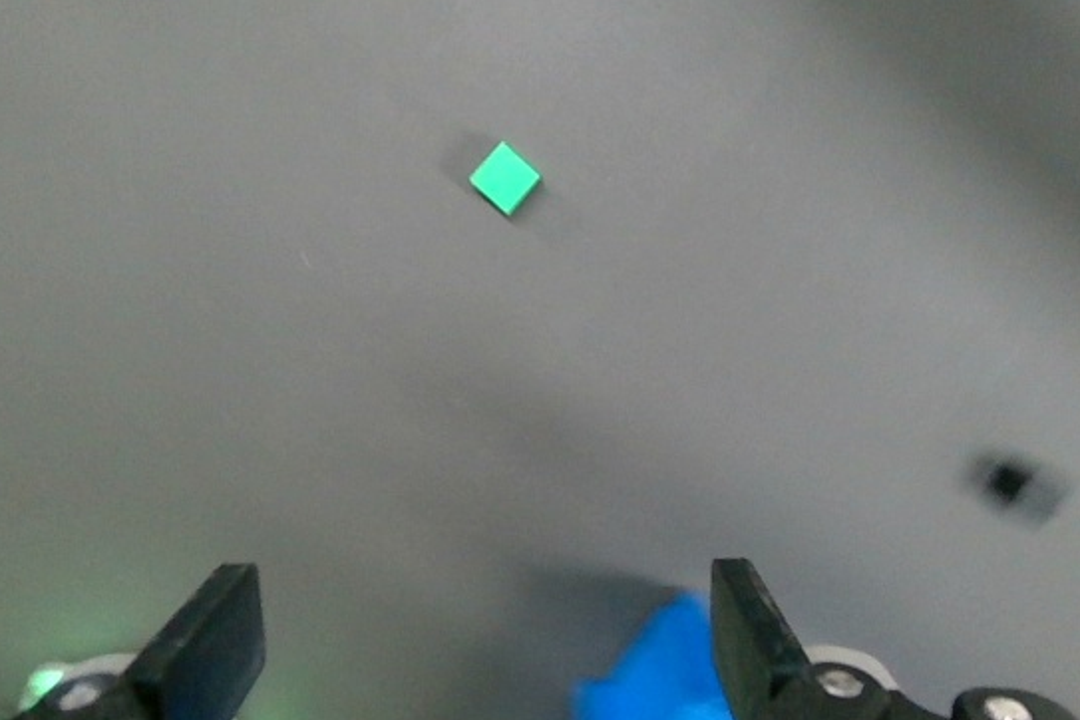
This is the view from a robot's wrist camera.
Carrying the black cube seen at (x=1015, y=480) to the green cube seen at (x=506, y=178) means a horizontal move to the left in the frame.
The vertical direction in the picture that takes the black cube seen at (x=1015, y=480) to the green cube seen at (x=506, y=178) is up.
